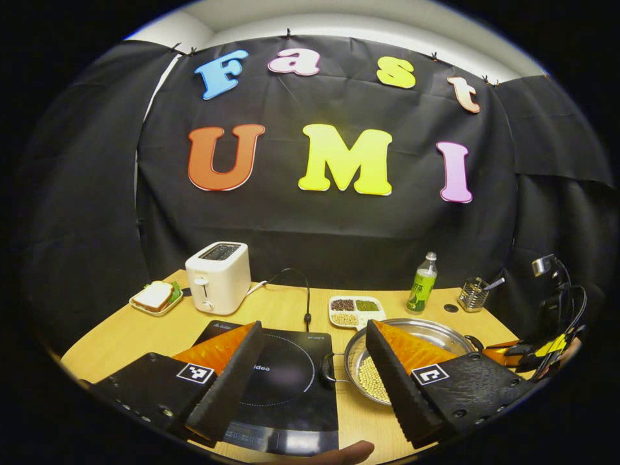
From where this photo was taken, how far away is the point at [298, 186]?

0.718 m

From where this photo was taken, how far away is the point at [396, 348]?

0.096 m

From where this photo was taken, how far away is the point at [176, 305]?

0.455 m

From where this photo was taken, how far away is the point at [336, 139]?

0.676 m

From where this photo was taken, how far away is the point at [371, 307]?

0.515 m

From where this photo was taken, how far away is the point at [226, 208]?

0.720 m

